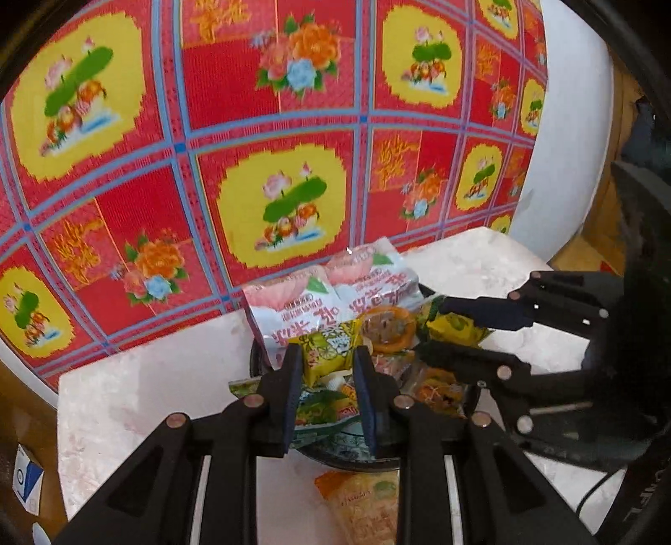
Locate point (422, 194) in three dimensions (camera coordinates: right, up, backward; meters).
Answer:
(0.114, 0.107, -0.272)

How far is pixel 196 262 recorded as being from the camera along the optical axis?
19.8 cm

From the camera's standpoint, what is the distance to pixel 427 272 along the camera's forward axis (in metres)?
0.27

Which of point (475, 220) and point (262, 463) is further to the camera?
point (475, 220)

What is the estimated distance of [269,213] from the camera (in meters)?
0.20

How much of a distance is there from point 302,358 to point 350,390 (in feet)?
0.13

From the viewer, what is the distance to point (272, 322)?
16.4 centimetres

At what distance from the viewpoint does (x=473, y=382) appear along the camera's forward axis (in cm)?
10.3

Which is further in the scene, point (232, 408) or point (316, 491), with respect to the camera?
point (316, 491)

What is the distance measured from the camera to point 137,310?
19.1cm

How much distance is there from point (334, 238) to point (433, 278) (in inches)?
4.48

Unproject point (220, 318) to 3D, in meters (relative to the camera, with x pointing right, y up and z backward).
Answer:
(-0.097, -0.030, -0.225)

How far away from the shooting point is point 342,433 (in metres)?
0.14

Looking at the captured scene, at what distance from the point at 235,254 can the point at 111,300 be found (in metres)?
0.13

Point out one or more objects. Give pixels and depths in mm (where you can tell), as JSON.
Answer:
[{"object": "orange packet", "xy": [365, 507]}, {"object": "yellow lime-print snack packet", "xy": [324, 352], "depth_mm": 117}, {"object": "white marbled table", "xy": [138, 403], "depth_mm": 155}, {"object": "dark plate", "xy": [335, 459], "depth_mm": 123}]

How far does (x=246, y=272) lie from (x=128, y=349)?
0.517 feet

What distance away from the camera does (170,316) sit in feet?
0.70

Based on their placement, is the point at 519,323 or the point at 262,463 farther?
the point at 262,463
